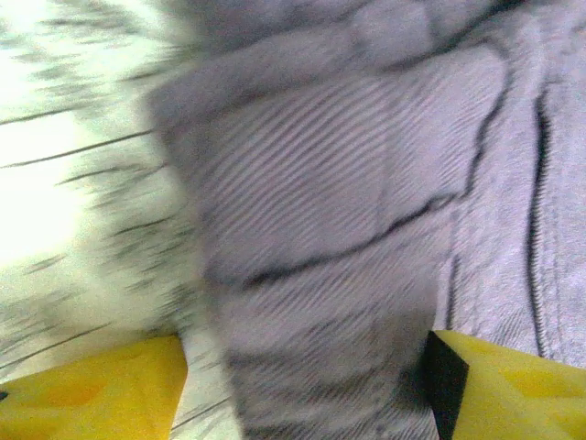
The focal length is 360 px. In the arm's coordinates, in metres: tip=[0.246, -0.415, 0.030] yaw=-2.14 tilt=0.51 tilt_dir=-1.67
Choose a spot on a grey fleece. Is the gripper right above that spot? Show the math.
Grey fleece: pixel (379, 155)
Going straight down, the gripper lands at: (286, 332)
Offset right in the image ≈ 0.028 m
Offset up in the image ≈ 0.049 m
Image right, in the arm's axes = (cos(yaw), sin(yaw)) = (cos(-2.14), sin(-2.14)) = (-0.539, -0.842)
Image up, in the arm's axes = (-sin(yaw), cos(yaw)) = (0.842, -0.539)
Move = offset right × image right + offset up × image up = 0.028 × (-0.539, -0.842) + 0.049 × (0.842, -0.539) = (0.026, -0.050) m
Target = tip + move = (0.246, -0.415) + (0.026, -0.050) = (0.272, -0.465) m
Length of the move = √(0.026² + (-0.050)²) = 0.056 m
Lined up (within 0.02 m)? 0.056 ≥ 0.02, so no
